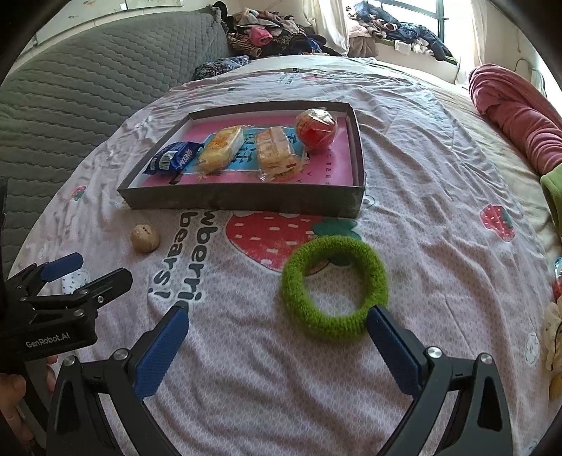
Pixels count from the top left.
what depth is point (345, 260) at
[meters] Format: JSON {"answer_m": 0.159}
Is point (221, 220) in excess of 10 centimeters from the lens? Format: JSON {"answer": true}
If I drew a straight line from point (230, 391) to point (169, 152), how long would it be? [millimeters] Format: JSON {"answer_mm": 300}
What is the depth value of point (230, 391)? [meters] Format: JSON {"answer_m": 0.113}
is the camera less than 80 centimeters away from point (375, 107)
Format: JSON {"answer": true}
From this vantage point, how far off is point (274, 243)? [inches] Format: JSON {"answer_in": 7.3}
